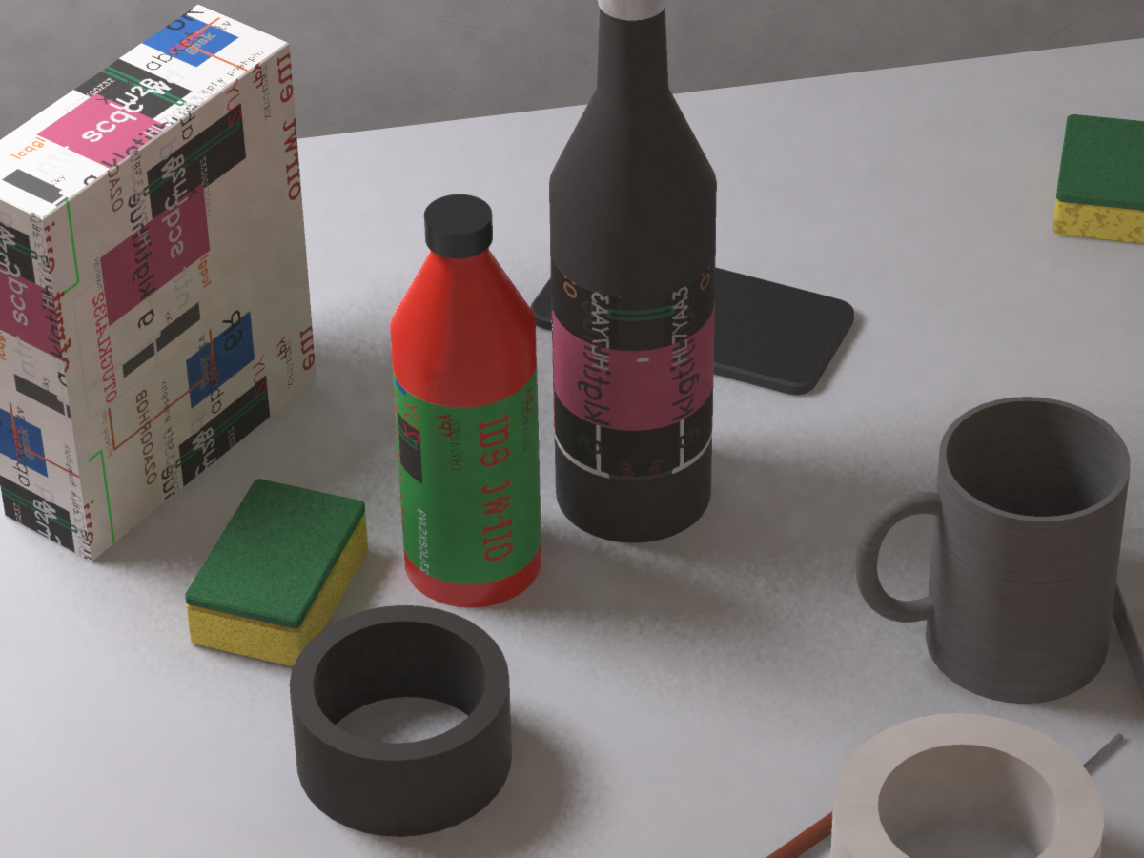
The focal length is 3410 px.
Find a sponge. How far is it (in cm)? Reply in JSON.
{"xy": [276, 571], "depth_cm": 157.6}
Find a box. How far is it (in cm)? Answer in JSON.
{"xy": [149, 278], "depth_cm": 157.8}
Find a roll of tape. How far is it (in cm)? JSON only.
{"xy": [411, 770], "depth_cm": 146.6}
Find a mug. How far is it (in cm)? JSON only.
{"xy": [1010, 570], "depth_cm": 149.8}
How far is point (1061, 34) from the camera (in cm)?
230.2
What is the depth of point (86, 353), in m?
1.560
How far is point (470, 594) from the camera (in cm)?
159.6
